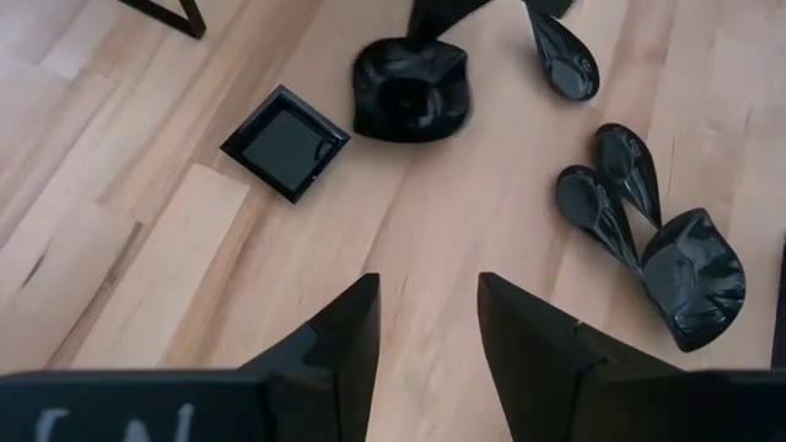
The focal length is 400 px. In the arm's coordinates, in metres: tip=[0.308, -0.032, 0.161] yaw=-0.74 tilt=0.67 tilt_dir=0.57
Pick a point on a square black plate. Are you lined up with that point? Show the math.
Square black plate: pixel (285, 143)
Spot straight below the gripper: (362, 325)
Gap right in the image ≈ -0.057 m
Gap up in the image ≈ 0.122 m
Image right, in the arm's axes = (cos(yaw), sin(yaw)) = (cos(-0.74), sin(-0.74)) = (0.738, -0.674)
Image up, in the arm's axes = (-sin(yaw), cos(yaw)) = (0.674, 0.738)
Move = gap right × image right + gap up × image up = -0.057 × (0.738, -0.674) + 0.122 × (0.674, 0.738) = (0.040, 0.128) m
Goal = tip + move = (0.308, -0.032) + (0.040, 0.128) = (0.348, 0.096) m
Distance to move = √(0.040² + 0.128²) = 0.134 m
Lined up (within 0.02 m)? 0.134 ≥ 0.02, so no
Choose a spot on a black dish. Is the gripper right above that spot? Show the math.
Black dish: pixel (410, 86)
Spot straight below the gripper: (362, 325)
Gap right in the image ≈ 0.026 m
Gap up in the image ≈ 0.162 m
Image right, in the arm's axes = (cos(yaw), sin(yaw)) = (cos(-0.74), sin(-0.74)) = (0.738, -0.674)
Image up, in the arm's axes = (-sin(yaw), cos(yaw)) = (0.674, 0.738)
Move = gap right × image right + gap up × image up = 0.026 × (0.738, -0.674) + 0.162 × (0.674, 0.738) = (0.128, 0.102) m
Goal = tip + move = (0.308, -0.032) + (0.128, 0.102) = (0.436, 0.070) m
Distance to move = √(0.128² + 0.102²) = 0.164 m
Lined up (within 0.02 m)? 0.164 ≥ 0.02, so no
